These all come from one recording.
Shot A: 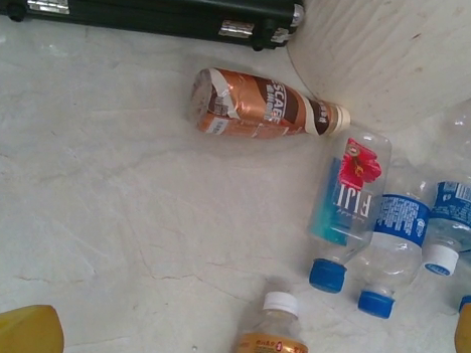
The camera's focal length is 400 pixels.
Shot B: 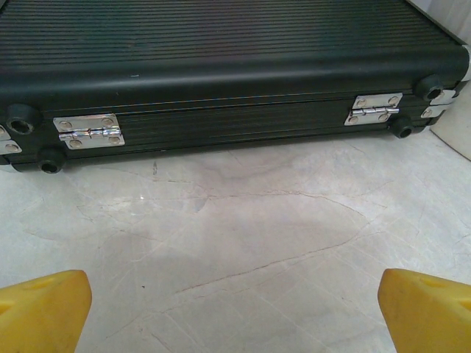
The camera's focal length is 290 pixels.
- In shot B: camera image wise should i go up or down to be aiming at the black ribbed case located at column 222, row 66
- up
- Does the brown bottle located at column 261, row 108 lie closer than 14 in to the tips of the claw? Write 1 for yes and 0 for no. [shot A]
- 1
